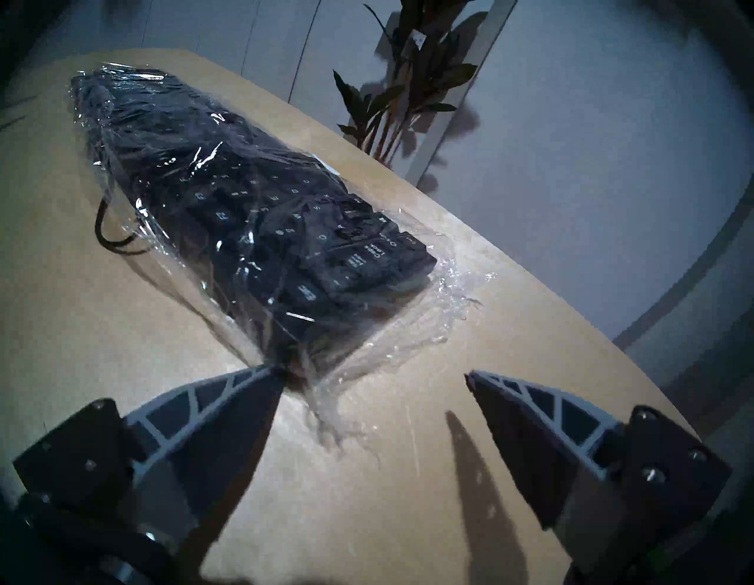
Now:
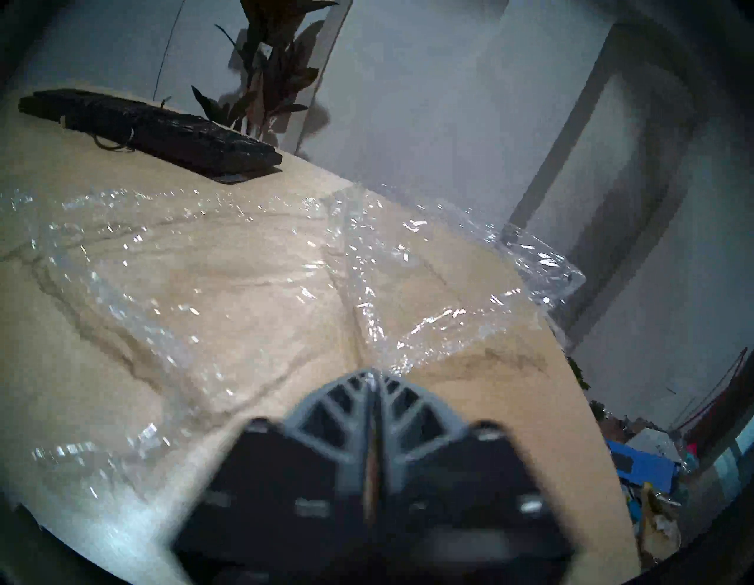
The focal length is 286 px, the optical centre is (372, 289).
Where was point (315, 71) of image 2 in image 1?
[471, 68]
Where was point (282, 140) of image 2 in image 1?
[422, 142]
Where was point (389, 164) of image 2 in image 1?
[539, 185]
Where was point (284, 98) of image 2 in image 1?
[431, 95]
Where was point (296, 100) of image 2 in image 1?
[444, 99]
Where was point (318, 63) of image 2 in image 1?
[476, 60]
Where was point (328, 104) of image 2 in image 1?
[479, 107]
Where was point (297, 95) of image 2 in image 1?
[447, 93]
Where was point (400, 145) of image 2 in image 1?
[557, 166]
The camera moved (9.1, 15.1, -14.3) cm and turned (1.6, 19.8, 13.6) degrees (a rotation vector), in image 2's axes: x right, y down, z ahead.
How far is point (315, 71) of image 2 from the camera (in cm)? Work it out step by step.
In image 1: (471, 68)
Lens distortion: too large to triangulate
Depth by eye ≈ 131.3 cm
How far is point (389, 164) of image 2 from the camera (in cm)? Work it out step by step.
In image 1: (539, 185)
Lens distortion: too large to triangulate
Depth by eye ≈ 168.5 cm
